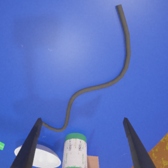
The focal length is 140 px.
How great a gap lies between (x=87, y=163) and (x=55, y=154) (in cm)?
8.9

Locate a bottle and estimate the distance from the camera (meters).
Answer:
(75, 160), 0.215 meters

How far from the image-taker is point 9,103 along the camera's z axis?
0.227 m

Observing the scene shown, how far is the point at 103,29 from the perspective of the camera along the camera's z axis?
16.1 centimetres

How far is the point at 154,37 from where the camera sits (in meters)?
0.165

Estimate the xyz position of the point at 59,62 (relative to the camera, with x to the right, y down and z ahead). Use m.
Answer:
(-0.035, -0.031, 0.185)

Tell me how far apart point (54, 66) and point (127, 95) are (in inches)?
5.01

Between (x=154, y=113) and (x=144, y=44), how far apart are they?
5.88 inches

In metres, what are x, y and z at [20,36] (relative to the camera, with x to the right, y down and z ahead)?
(-0.088, -0.064, 0.163)

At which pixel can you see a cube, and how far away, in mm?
(92,165), 303 mm

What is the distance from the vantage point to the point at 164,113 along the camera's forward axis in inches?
9.77

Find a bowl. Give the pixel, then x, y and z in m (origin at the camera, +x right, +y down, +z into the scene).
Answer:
(44, 157), at (-0.110, 0.207, 0.329)

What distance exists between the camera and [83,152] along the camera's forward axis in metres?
0.239

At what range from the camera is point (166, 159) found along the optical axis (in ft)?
1.476

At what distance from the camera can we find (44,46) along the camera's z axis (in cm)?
17.2
